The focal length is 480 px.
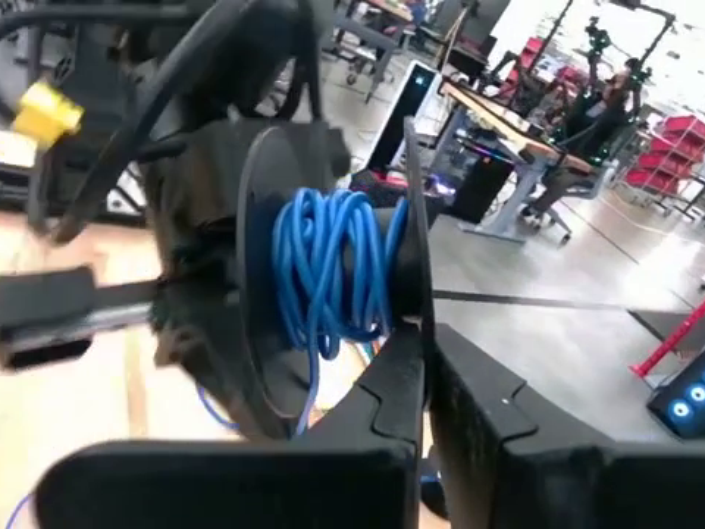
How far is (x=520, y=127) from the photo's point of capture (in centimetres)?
317.7

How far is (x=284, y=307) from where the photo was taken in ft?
0.380

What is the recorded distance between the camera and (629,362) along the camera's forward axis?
268.1 cm

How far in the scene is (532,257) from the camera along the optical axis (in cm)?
341.1

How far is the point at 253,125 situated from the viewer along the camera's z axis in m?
0.178

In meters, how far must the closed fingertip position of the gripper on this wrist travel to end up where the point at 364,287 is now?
0.018

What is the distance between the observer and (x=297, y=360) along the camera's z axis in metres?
0.123

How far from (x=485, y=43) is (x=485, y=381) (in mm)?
4051

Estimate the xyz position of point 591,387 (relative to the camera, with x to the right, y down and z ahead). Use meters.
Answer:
(1.197, 0.614, 2.295)

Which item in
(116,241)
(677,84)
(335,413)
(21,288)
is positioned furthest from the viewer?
(677,84)

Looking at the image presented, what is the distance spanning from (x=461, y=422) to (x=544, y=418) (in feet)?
0.049

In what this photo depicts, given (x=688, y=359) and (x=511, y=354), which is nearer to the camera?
(x=511, y=354)

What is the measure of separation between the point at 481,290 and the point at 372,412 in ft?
8.813

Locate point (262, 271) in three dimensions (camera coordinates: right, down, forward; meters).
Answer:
(-0.020, 0.001, 0.110)

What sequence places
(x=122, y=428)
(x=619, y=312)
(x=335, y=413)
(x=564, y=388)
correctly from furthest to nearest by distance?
(x=619, y=312)
(x=564, y=388)
(x=122, y=428)
(x=335, y=413)

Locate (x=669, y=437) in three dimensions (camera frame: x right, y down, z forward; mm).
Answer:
(1550, 845, 2212)

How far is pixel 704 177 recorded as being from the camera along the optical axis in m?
4.989

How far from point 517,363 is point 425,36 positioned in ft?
11.384

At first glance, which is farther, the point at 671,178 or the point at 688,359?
the point at 671,178

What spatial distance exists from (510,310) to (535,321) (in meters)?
0.168

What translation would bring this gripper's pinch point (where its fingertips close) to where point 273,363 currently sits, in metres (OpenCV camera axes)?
(-0.035, 0.006, 0.005)

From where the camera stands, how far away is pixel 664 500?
0.033 m

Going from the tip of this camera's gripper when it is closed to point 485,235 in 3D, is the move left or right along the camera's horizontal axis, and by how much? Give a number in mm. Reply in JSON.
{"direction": "right", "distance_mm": 954}

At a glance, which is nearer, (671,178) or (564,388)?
(564,388)

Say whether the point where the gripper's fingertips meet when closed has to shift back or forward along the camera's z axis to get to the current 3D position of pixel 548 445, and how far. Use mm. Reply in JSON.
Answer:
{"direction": "back", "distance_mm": 55}

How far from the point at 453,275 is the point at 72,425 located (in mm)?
2407

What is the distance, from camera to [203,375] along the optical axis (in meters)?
0.213
